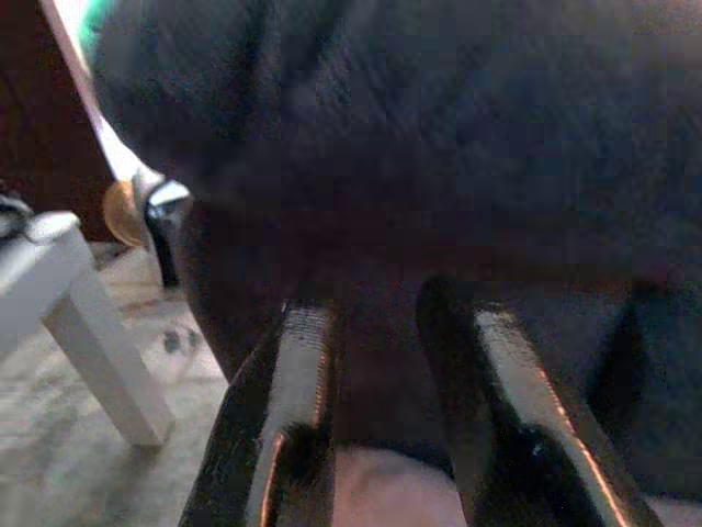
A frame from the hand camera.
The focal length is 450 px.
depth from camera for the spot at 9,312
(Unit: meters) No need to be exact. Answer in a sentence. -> The camera sees the spot at 9,312 at a depth of 0.37 m.
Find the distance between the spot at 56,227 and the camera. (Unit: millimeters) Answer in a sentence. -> The camera sees the spot at 56,227 at a depth of 442 mm.
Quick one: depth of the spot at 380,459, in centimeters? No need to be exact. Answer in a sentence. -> Measured from the camera, the spot at 380,459 is 28 cm away.
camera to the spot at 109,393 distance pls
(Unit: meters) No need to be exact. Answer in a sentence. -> The distance between the lens and the spot at 109,393 is 0.56 m.
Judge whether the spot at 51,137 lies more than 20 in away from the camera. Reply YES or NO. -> YES
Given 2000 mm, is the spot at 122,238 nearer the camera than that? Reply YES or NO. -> YES
